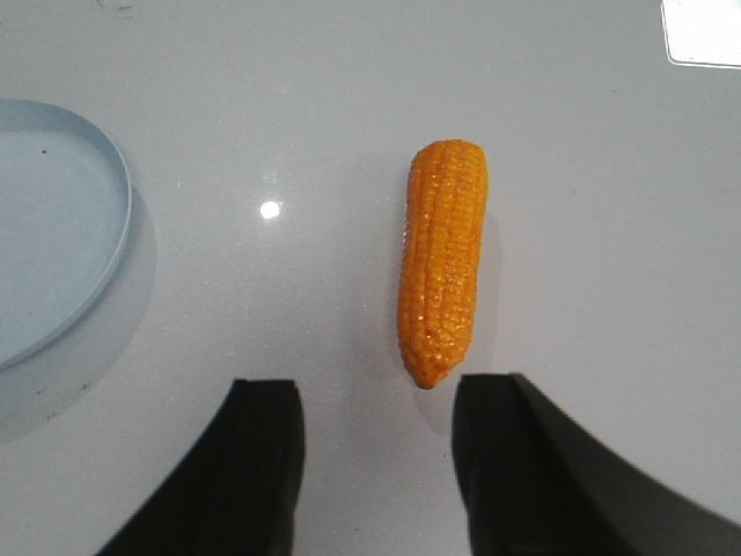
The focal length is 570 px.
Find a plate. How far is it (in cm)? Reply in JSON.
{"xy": [65, 184], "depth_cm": 35.7}
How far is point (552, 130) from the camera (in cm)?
36.5
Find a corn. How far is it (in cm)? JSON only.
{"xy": [448, 176], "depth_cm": 29.9}
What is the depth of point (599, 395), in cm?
29.2
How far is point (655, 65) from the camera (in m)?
0.386
